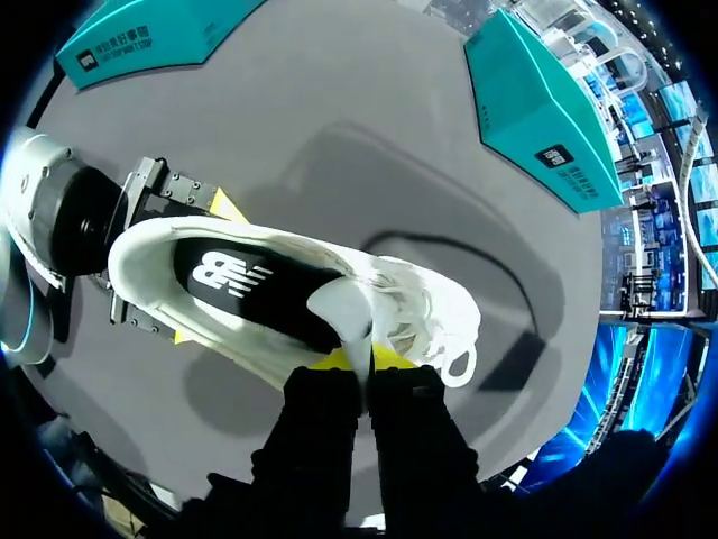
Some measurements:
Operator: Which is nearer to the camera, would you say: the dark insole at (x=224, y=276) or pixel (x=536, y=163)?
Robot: Pretty sure it's the dark insole at (x=224, y=276).
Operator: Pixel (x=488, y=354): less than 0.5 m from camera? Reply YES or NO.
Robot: YES
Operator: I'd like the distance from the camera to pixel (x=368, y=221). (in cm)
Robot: 23.2 cm.
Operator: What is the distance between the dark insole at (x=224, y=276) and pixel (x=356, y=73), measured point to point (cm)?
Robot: Somewhere around 28.2 cm.
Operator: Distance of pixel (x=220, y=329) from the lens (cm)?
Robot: Close to 14.5 cm.
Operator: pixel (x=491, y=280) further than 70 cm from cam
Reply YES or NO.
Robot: NO
